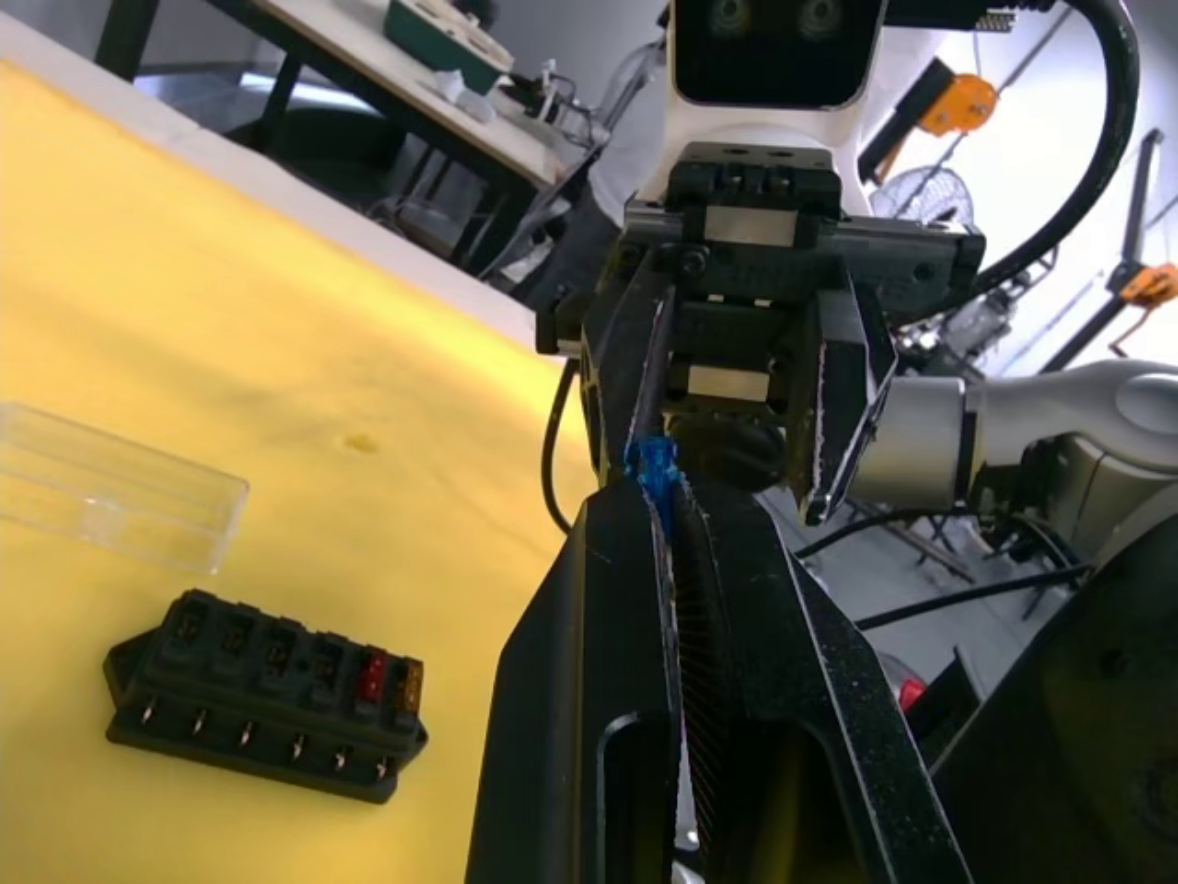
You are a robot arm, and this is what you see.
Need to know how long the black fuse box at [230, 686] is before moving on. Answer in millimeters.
Maybe 102 millimeters.
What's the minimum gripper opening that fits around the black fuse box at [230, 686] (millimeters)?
It measures about 47 millimeters.
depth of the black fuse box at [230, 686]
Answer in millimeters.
218 millimeters or so.
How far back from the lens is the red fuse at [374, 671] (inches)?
Somewhere near 9.7 inches.
